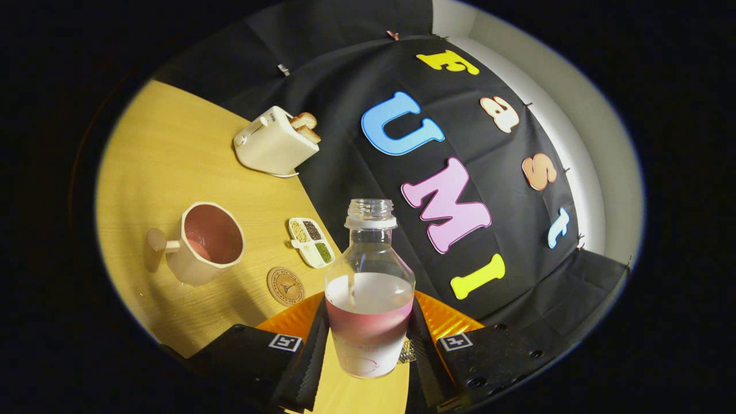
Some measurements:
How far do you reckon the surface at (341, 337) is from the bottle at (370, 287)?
5.4 cm

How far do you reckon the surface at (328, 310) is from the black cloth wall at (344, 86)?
98.3 cm

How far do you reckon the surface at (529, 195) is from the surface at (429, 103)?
67.8 cm

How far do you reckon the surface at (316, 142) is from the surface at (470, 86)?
86.9 cm

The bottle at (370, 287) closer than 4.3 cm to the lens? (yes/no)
No

